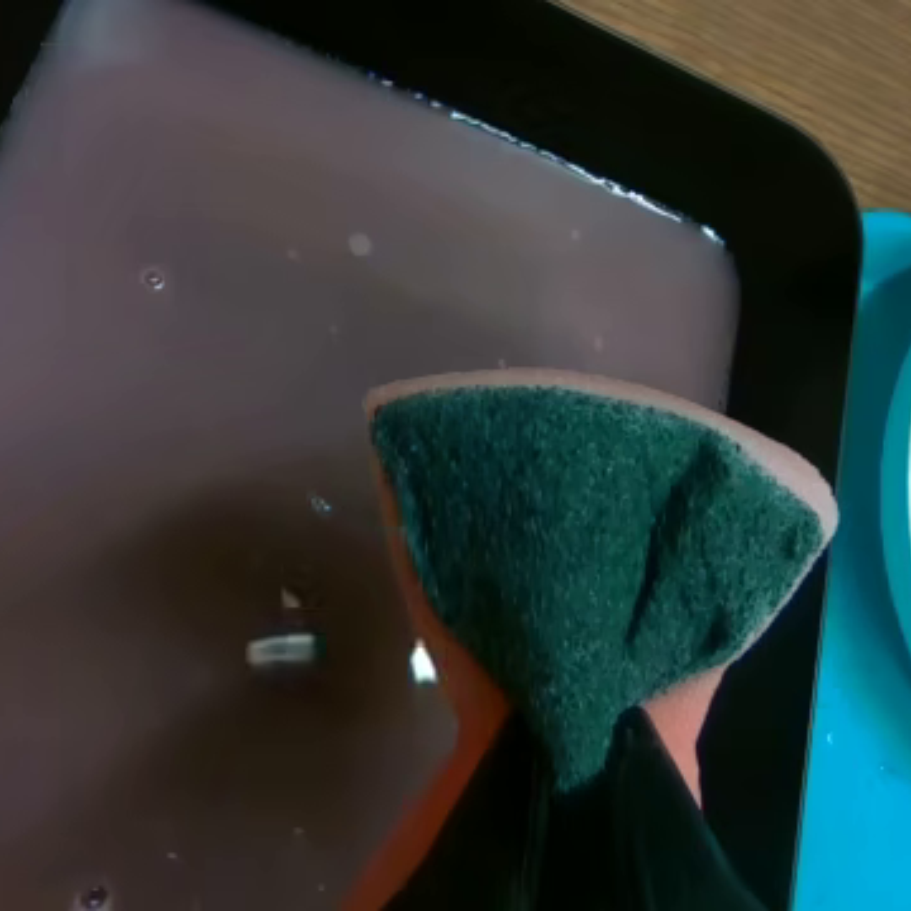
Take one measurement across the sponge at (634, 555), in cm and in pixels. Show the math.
Actual span ≈ 3.8 cm
Endpoints: (506, 372), (713, 666)
Apparent span = √((713 − 506)² + (666 − 372)²) = 360 px
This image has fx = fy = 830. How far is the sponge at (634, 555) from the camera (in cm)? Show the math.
Depth = focal length × actual span / apparent span = 830 × 3.8 / 360 = 8.8 cm
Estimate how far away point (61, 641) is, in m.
0.148
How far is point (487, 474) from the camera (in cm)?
8.5
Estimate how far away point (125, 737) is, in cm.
14.9
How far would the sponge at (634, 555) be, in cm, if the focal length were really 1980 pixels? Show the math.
Depth = focal length × actual span / apparent span = 1980 × 3.8 / 360 = 20.9 cm
